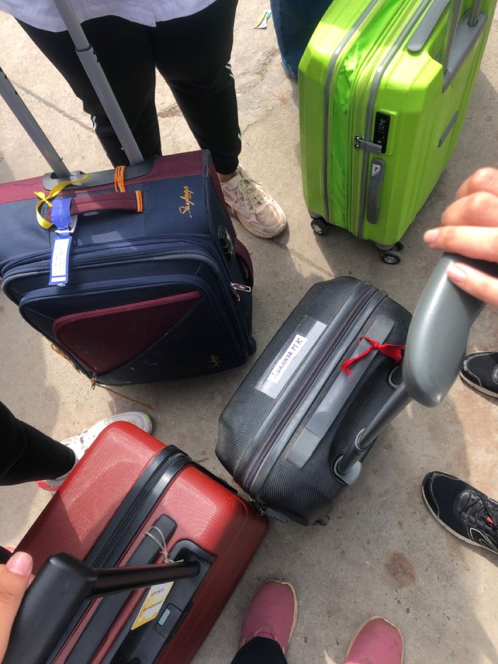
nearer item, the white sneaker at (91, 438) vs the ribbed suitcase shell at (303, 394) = ribbed suitcase shell
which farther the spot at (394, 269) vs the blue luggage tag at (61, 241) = spot at (394, 269)
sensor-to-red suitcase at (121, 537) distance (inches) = 37.0
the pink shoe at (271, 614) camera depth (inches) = 44.5
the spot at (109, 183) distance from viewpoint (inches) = 40.3
